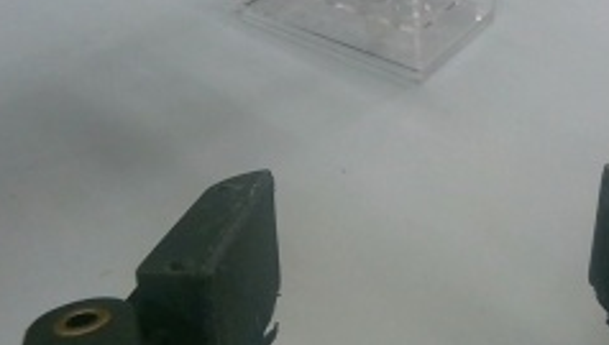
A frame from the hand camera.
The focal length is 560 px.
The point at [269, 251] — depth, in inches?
The point at [269, 251] sits about 3.8 inches away.
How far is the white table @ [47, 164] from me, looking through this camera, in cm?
Around 31.0 centimetres.
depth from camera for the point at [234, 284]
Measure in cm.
The camera is 8.0 centimetres from the point at [234, 284].
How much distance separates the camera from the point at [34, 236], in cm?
Maybe 27.4 centimetres.
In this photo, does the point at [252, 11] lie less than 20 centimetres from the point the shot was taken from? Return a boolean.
false
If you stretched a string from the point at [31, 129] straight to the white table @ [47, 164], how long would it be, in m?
Estimated: 0.037 metres.
